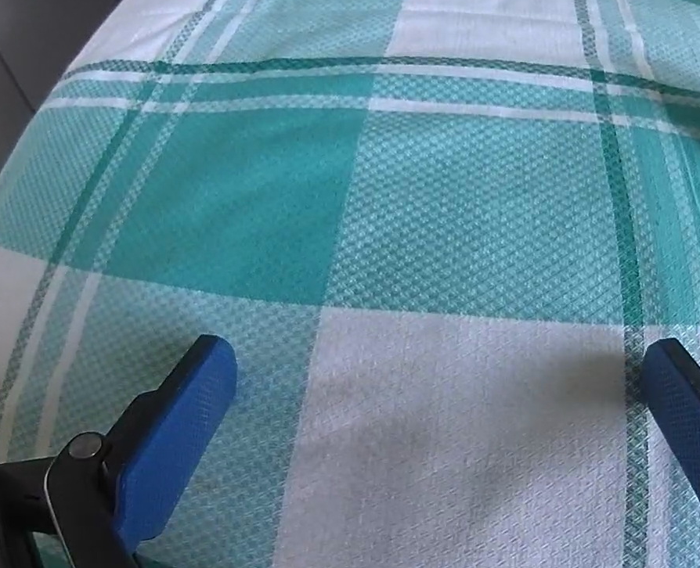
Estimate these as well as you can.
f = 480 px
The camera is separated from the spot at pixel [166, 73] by 17 centimeters.
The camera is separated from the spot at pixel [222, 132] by 15 centimeters.
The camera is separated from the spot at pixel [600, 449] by 9 centimeters.
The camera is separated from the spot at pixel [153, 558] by 9 centimeters.
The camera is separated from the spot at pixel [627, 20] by 15 centimeters.
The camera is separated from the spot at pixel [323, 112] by 15 centimeters.
